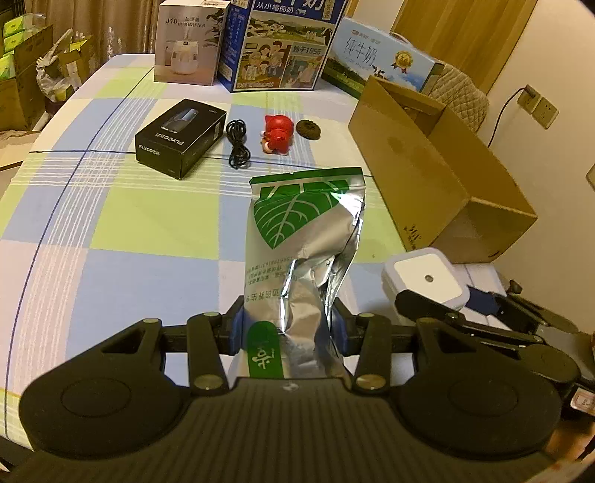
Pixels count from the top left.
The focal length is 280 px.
Q1. Which is nearer in depth, the pouch at (290, 272) or the black product box at (181, 138)? Tell me briefly.
A1. Going with the pouch.

Q2. Which is nearer in depth, the pale blue milk carton at (383, 61) or the dark round disc at (307, 130)? Tell me briefly.
A2. Going with the dark round disc.

Q3. Which is nearer in depth, the spot at pixel (279, 308) or the white humidifier carton at (187, 43)? Tell me briefly.
A3. Going with the spot at pixel (279, 308).

Q4. Which is nearer in depth, the spot at pixel (364, 6) or the spot at pixel (452, 135)? Tell me briefly.
A4. Going with the spot at pixel (452, 135).

Q5. Which is nearer in depth, the spot at pixel (161, 332) or the spot at pixel (304, 52)? Tell me briefly.
A5. Going with the spot at pixel (161, 332).

Q6. Which is nearer in depth, the spot at pixel (169, 331) or the spot at pixel (261, 77)? Tell me briefly.
A6. Going with the spot at pixel (169, 331).

Q7. Please give distance of the white humidifier carton at (187, 43) from the black product box at (181, 138). I need it in centimetres. Roughly is fine. Tell me briefly.
A7. Approximately 28 cm.

